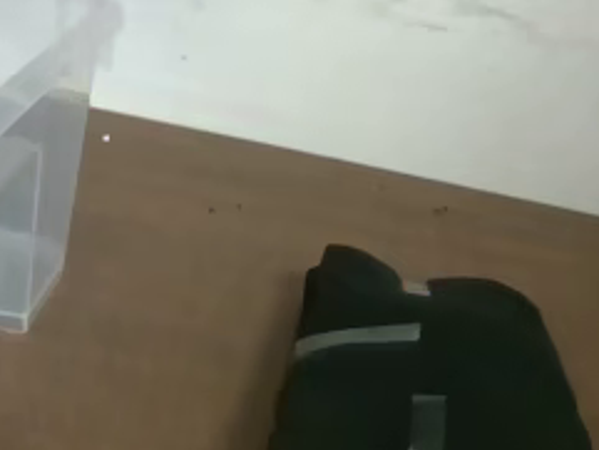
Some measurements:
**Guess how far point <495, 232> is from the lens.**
57.0 cm.

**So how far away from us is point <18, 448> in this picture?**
31.5 cm.

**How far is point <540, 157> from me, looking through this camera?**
61.5 cm.

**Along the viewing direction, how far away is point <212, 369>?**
37.9 cm.

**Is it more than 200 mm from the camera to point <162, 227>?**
Yes.

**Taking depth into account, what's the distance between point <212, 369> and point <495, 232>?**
27.1 cm.

